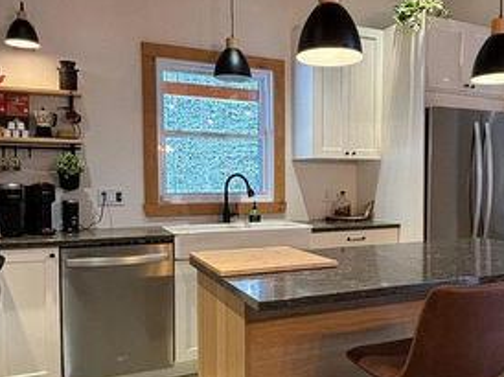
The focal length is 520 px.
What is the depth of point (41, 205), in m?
3.234
